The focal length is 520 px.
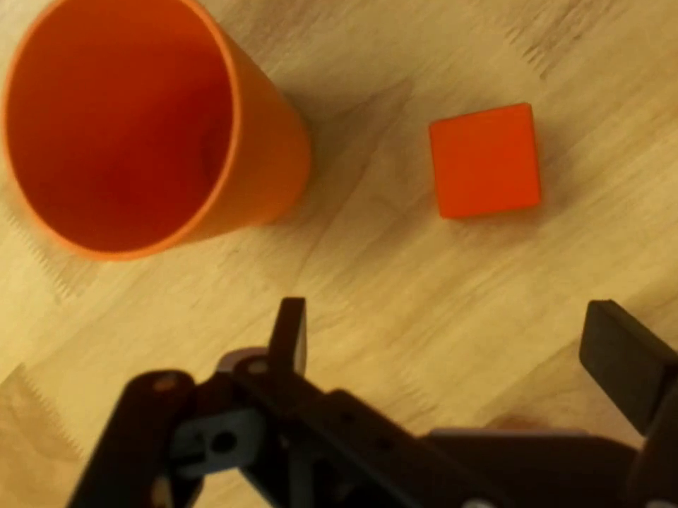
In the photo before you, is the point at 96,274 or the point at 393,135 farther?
the point at 96,274

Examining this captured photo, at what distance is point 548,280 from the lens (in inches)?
7.42

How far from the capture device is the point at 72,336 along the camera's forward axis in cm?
25.7

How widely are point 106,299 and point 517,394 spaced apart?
189 mm

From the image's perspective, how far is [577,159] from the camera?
18.3cm

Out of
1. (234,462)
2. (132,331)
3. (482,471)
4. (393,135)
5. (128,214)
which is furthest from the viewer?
(132,331)

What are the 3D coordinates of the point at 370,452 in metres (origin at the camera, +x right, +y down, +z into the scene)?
(0.005, 0.032, 0.082)

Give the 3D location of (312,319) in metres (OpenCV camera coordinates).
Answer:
(-0.011, 0.028, 0.218)

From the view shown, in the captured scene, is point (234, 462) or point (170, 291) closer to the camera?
point (234, 462)

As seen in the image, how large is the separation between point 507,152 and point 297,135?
0.074 metres

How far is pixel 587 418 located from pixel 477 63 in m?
0.137

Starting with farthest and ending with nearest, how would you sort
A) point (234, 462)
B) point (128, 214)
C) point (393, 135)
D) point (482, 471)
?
point (393, 135) > point (128, 214) > point (234, 462) > point (482, 471)

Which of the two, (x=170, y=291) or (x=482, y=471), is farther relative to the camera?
(x=170, y=291)

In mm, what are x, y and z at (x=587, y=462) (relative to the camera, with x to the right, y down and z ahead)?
(43, 36, 88)

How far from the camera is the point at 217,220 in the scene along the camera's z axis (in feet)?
0.476

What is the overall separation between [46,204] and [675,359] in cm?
16.9

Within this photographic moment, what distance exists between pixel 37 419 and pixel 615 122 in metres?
0.296

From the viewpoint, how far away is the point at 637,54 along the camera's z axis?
17.6cm

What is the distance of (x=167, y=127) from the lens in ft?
0.636

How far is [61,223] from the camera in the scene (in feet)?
0.479

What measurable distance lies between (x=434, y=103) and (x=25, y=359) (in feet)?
0.774

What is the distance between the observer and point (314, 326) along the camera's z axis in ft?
0.714

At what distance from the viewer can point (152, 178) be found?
187 mm
